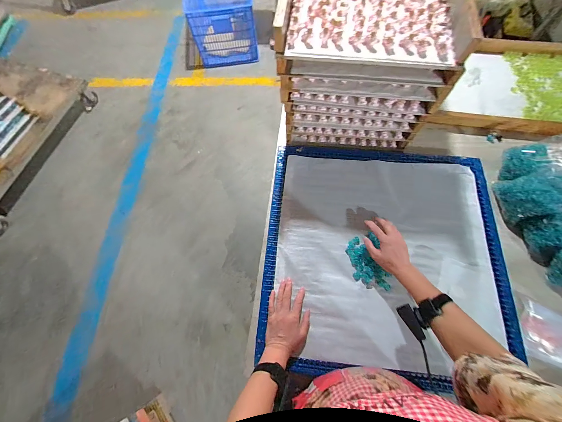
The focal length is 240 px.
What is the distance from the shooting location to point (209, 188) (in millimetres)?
1575

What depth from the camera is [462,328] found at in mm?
412

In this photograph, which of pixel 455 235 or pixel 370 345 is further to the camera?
pixel 455 235

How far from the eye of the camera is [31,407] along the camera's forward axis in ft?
3.576

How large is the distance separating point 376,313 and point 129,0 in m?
2.866

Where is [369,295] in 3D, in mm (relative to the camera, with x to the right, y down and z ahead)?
(219, 207, 596)

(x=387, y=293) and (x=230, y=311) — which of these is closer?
(x=387, y=293)

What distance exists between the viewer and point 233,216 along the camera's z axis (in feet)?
4.920

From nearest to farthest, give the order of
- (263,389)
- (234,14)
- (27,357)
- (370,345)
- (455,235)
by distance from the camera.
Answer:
(263,389)
(370,345)
(455,235)
(27,357)
(234,14)

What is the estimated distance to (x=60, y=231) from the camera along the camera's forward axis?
1.369 metres

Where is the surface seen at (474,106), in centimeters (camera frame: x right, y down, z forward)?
(68.6, -37.1, 85.8)

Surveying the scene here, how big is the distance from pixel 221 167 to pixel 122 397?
4.252 ft

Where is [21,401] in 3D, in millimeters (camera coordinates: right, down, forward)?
(-1172, 860, 1092)

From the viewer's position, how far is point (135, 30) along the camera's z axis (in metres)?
2.036

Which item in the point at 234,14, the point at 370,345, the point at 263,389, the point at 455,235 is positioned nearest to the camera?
the point at 263,389

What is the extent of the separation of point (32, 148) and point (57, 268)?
75.5 cm

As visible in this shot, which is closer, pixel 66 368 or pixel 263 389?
pixel 263 389

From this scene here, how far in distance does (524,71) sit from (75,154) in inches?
89.13

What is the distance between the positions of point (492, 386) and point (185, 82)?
82.26 inches

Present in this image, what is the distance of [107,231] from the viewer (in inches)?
55.76

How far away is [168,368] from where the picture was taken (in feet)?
3.832

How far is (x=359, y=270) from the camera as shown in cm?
62.2

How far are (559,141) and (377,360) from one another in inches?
30.38
